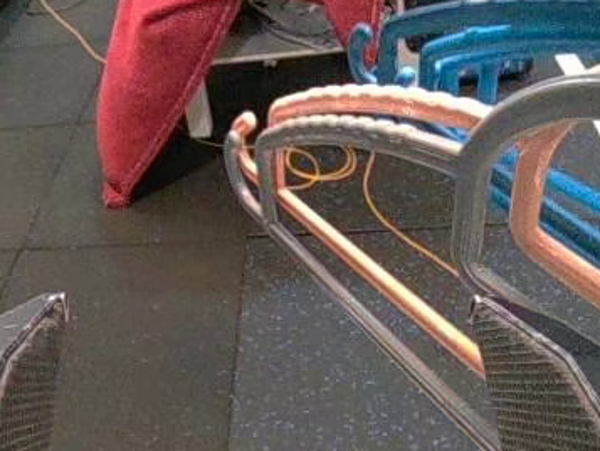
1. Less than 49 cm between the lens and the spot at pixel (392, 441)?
no
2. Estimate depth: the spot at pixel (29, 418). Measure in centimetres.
8.4 cm
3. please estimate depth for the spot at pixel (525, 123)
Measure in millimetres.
134 mm
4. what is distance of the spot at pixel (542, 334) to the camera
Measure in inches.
3.7 in
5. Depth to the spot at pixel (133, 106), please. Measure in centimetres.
122.7 cm
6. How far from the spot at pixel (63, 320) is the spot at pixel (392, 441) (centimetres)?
89.2 cm
